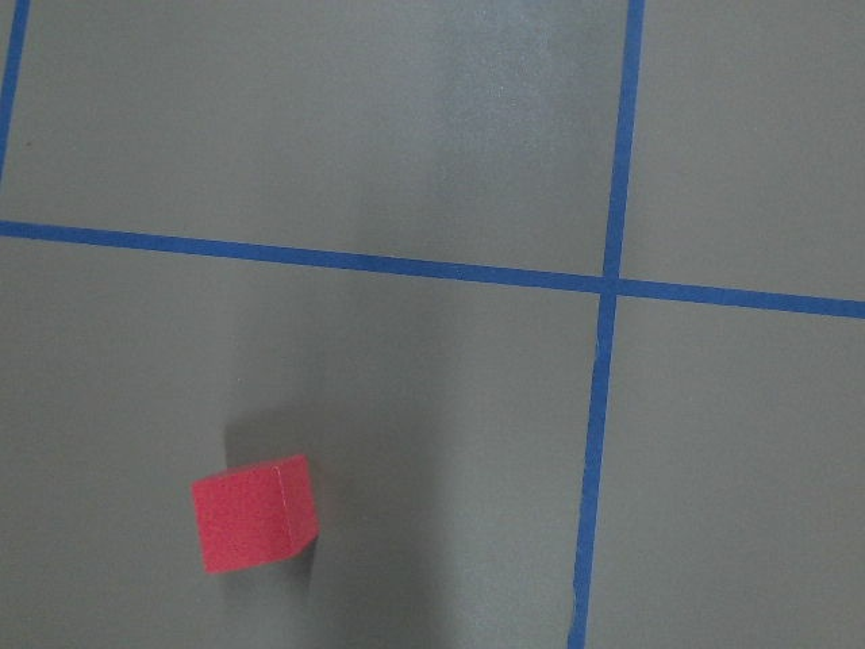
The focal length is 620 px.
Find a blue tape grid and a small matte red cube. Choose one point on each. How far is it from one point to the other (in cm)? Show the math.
Blue tape grid: at (608, 284), depth ≈ 38.2 cm
Small matte red cube: at (257, 517), depth ≈ 33.3 cm
Difference in the image plane ≈ 23.8 cm
Depth difference = 38.2 − 33.3 = 4.9 cm
Straight-line distance = √(difference in the image plane² + depth difference²) = √(23.8² + 4.9²) = 24.3 cm
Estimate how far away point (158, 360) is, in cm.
39.7
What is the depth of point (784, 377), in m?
0.373
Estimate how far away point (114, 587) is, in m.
0.390
